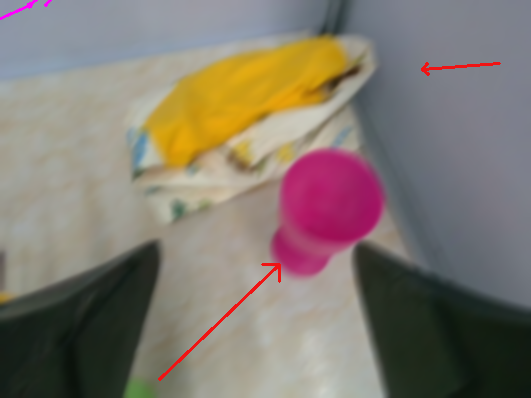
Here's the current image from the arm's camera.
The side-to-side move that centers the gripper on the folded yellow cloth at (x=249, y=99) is 17 millimeters to the left.
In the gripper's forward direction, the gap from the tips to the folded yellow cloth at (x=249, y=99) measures 294 millimeters.
